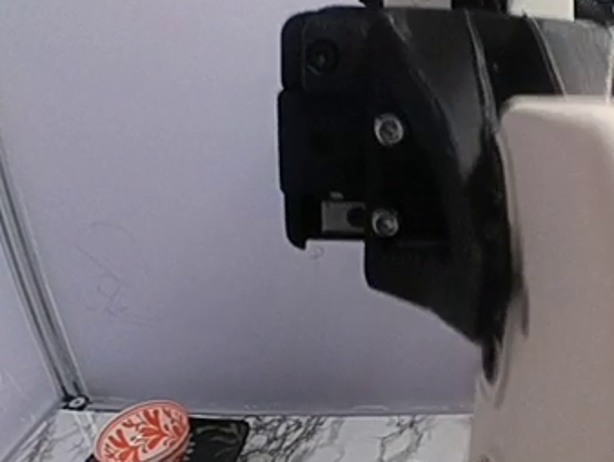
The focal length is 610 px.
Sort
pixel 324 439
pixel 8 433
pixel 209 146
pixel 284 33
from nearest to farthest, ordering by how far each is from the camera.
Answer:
pixel 284 33
pixel 324 439
pixel 209 146
pixel 8 433

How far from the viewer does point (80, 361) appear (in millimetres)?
904

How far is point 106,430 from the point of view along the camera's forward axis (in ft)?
2.11

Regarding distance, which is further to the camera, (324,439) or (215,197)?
(215,197)

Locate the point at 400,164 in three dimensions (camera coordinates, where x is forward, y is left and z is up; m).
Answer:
(0.133, -0.020, 0.015)

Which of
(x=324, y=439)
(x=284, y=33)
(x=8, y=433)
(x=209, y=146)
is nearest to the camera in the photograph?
(x=284, y=33)

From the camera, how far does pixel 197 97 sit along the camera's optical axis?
701 mm

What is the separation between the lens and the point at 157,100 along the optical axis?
718 mm

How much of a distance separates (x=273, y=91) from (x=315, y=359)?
338 millimetres

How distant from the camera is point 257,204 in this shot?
725 mm

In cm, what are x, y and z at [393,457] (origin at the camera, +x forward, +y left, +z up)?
(60.5, -8.6, -23.5)

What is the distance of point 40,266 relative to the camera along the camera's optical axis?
0.86m

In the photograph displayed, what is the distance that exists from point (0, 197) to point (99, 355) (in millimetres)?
276

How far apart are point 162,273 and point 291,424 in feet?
0.86

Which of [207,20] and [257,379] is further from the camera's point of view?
[257,379]

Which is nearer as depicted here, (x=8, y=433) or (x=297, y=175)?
(x=297, y=175)

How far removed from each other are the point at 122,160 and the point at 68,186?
10.2 cm

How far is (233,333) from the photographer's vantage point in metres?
0.80

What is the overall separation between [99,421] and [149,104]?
1.384 feet

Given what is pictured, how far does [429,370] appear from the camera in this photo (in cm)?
73.6

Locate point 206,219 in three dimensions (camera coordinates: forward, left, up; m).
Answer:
(0.753, 0.124, 0.015)

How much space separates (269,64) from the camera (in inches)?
26.11

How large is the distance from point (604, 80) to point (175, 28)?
0.65 m
